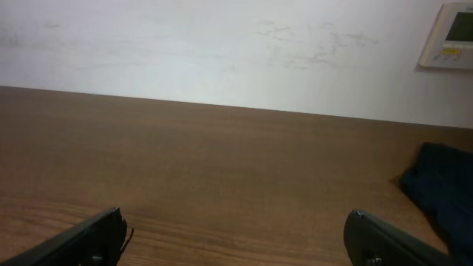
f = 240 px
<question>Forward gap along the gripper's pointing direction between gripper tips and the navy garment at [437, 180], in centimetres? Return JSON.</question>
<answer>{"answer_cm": 22.9}</answer>
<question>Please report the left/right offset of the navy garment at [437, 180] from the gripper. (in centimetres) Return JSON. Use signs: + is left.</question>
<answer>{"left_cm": -30.8}</answer>
